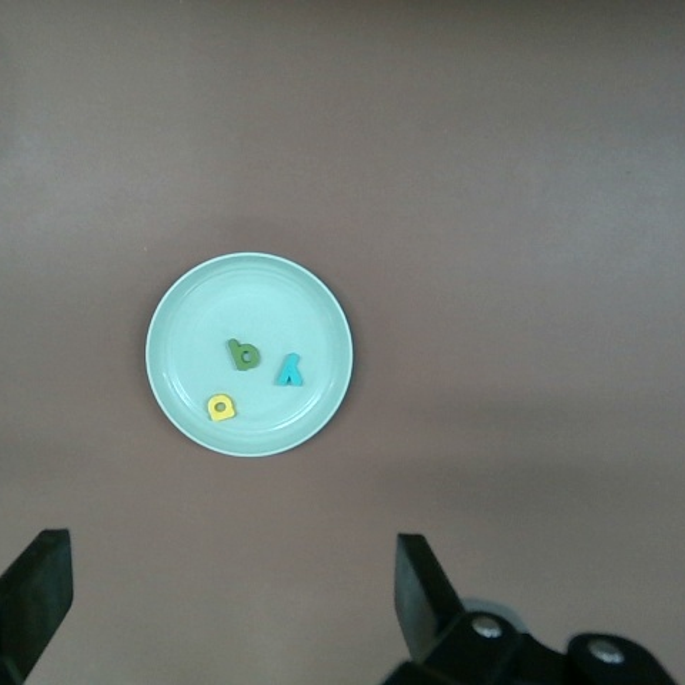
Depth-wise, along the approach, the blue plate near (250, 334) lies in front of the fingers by 391 millimeters.
